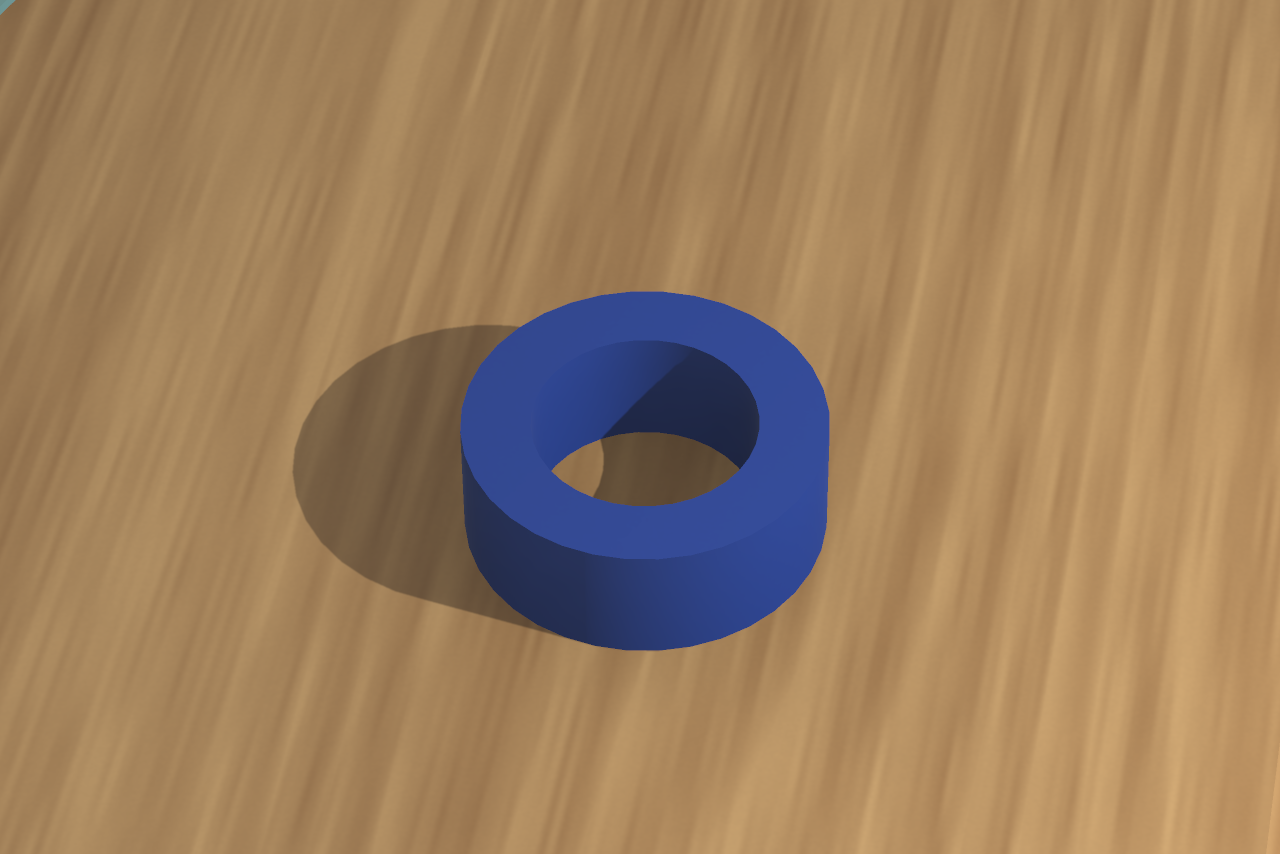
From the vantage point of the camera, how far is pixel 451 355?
0.70m

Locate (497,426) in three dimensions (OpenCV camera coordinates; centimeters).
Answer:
(-2.0, 0.0, 66.6)

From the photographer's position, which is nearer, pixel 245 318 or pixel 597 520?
pixel 597 520

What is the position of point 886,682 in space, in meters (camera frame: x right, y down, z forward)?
(0.034, 0.035, 0.659)

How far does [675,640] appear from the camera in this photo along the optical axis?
2.172 ft

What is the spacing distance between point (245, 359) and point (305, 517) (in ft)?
0.11

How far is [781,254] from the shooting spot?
717mm

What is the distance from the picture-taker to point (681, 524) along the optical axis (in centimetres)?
65.3

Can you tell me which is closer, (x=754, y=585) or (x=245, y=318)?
(x=754, y=585)

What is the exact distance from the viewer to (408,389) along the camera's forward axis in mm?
698

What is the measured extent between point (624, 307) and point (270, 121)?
8.3cm

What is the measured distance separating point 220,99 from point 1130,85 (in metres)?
0.14

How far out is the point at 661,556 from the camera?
2.131 ft

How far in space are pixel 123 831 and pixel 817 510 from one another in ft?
0.35

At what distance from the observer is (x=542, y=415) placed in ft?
2.22

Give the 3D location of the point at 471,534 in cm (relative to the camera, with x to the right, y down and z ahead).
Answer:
(-2.4, 1.5, 67.2)

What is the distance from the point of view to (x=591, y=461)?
27.08 inches

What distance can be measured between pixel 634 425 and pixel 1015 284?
6.4 cm

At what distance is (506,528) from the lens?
2.156 ft

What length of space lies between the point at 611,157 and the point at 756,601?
9.7cm

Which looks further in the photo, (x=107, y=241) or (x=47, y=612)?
(x=107, y=241)
